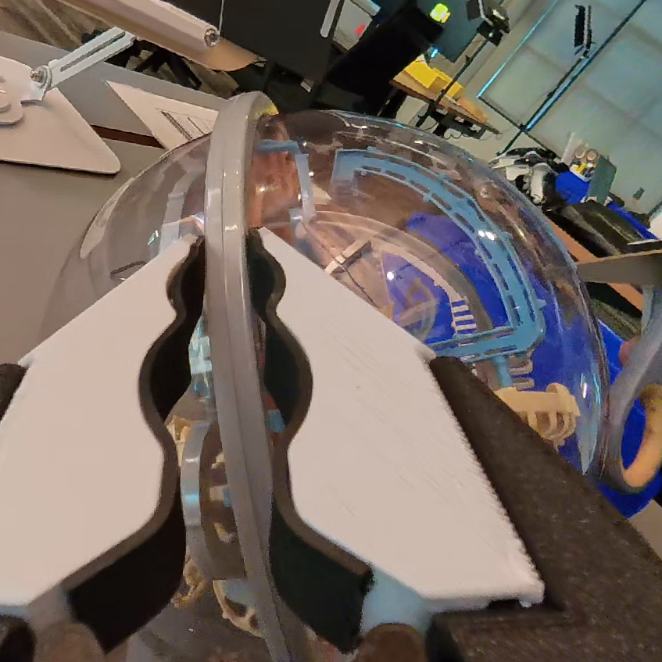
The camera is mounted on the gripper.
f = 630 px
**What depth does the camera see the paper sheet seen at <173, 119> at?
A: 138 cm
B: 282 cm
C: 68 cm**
C

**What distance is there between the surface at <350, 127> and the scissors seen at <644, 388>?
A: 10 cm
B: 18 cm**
B

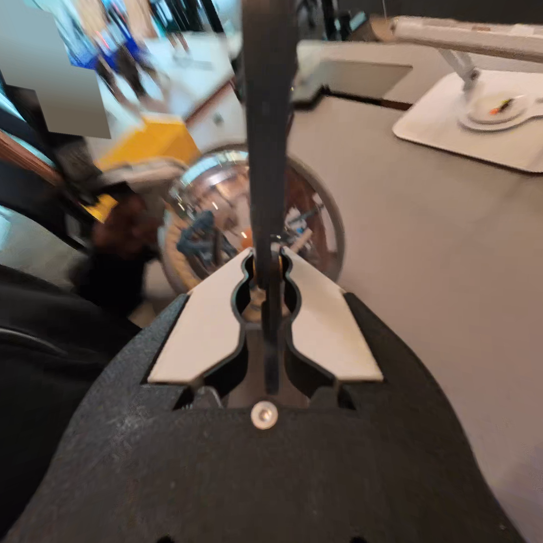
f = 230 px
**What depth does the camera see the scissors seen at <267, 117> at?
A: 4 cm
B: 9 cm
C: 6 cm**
C

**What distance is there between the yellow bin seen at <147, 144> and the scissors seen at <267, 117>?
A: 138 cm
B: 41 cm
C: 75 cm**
C

